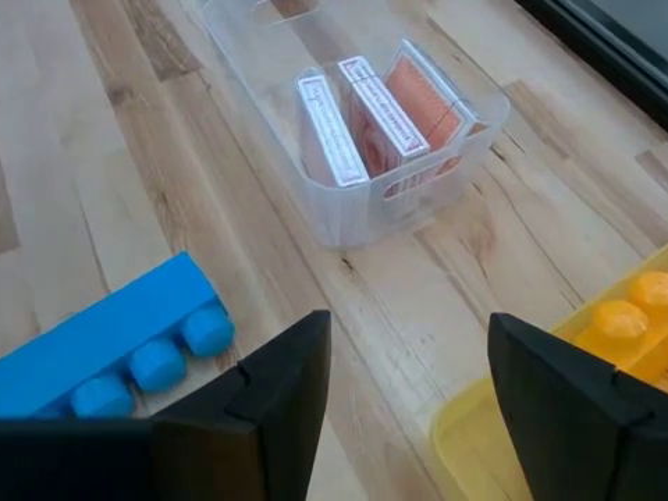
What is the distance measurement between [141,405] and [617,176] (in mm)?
377

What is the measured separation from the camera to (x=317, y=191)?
25.1 centimetres

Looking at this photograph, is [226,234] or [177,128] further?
[177,128]

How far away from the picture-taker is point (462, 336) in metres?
0.28

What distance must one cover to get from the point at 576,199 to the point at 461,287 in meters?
0.12

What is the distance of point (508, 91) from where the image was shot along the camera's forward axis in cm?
39.4

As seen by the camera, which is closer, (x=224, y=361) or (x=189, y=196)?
(x=224, y=361)

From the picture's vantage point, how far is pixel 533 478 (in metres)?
0.08

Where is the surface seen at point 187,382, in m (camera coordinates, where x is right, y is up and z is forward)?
(-0.086, -0.078, 0.275)

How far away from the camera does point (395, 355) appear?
27.9 centimetres

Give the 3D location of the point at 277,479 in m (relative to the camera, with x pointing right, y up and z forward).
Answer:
(-0.008, -0.034, 0.068)

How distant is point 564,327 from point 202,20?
16.68 inches

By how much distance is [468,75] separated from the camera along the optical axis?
40.5cm

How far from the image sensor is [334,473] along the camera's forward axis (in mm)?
248

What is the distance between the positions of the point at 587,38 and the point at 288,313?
1.224 ft

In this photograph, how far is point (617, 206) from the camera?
1.086ft

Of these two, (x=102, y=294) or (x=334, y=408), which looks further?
(x=102, y=294)
